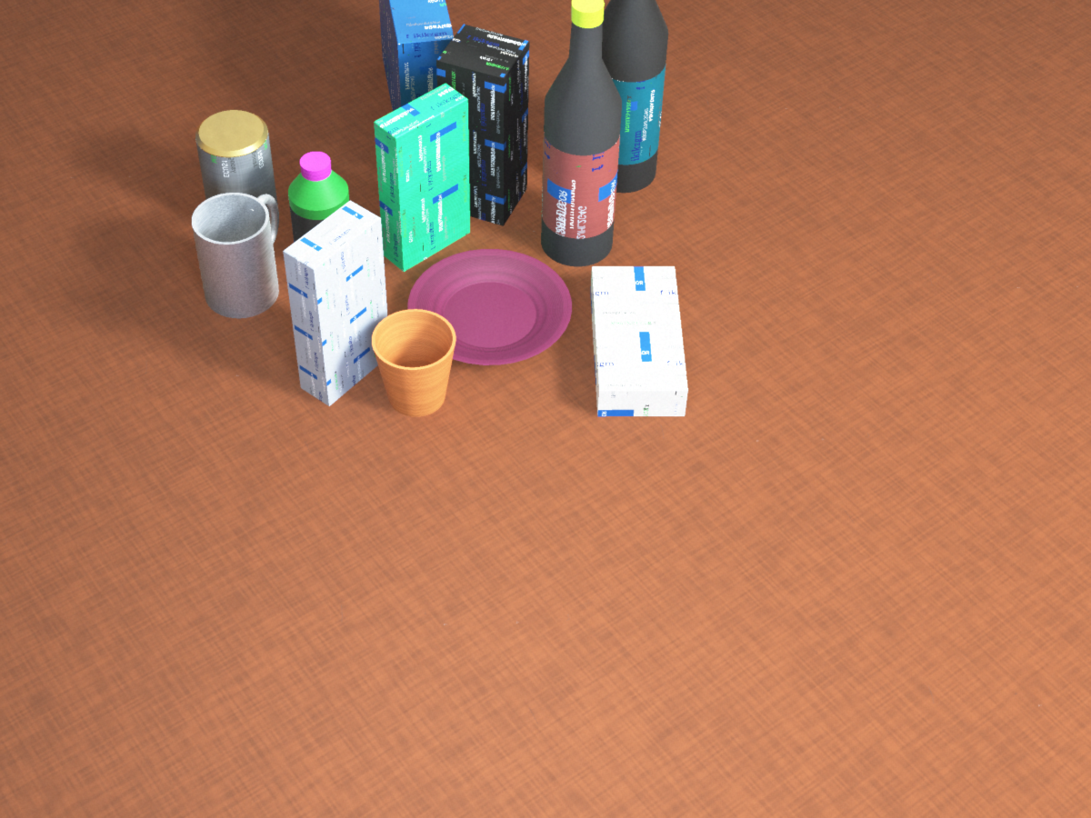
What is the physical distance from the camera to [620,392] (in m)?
1.62

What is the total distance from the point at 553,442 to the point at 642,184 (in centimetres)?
37.8

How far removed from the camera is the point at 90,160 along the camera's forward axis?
1877 millimetres

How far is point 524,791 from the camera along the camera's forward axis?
1374 millimetres

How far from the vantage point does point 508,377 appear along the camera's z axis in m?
1.67

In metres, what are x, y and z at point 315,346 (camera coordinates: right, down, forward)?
(-0.214, -0.058, 1.589)

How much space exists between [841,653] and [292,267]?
0.59 meters

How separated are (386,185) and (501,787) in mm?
632

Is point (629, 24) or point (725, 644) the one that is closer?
point (725, 644)

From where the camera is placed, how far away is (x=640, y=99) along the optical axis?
1766 millimetres

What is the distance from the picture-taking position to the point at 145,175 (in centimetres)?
186.2

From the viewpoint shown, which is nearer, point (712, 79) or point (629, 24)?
point (629, 24)

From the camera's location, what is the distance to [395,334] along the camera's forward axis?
1630 millimetres

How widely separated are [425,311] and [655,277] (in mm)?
248

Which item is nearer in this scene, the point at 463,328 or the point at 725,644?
the point at 725,644

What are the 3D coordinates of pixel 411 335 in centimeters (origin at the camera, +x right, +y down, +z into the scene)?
(-12.9, -7.0, 163.9)

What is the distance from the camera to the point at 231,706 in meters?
1.42
